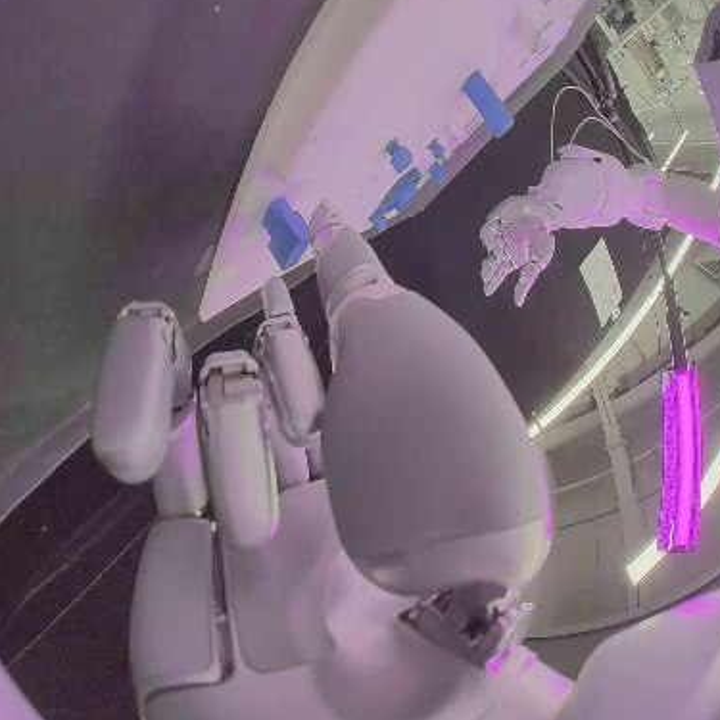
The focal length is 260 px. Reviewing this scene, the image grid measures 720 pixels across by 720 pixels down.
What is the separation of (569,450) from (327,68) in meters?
3.12

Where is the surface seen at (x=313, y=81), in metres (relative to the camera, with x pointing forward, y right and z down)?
(0.060, -0.014, -0.068)

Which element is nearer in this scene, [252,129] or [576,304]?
[252,129]

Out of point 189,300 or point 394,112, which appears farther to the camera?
point 189,300

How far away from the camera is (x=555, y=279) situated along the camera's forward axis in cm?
96.9

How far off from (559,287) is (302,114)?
4.354 feet

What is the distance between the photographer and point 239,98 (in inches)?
2.21

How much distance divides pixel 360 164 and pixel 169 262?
0.11 m

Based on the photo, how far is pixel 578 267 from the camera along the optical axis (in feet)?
3.10

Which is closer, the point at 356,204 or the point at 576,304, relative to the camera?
the point at 356,204

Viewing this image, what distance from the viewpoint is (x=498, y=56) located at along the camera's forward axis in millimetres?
112

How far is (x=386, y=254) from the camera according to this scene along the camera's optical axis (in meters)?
1.00

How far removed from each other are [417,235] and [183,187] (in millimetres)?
993

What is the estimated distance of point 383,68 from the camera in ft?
0.21

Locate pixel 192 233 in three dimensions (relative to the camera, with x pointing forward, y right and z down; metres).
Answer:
(0.091, -0.072, -0.042)

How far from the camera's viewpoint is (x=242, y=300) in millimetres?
209

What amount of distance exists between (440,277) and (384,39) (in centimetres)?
102.4

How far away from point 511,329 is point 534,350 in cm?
15.9

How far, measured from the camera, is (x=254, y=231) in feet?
0.41

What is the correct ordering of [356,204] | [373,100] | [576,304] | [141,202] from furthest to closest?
[576,304] > [356,204] > [373,100] > [141,202]

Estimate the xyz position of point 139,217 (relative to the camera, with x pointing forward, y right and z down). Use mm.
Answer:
(61, -73, -35)

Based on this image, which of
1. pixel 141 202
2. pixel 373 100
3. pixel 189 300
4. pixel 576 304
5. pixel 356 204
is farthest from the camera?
pixel 576 304

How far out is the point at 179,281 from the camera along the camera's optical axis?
0.11m
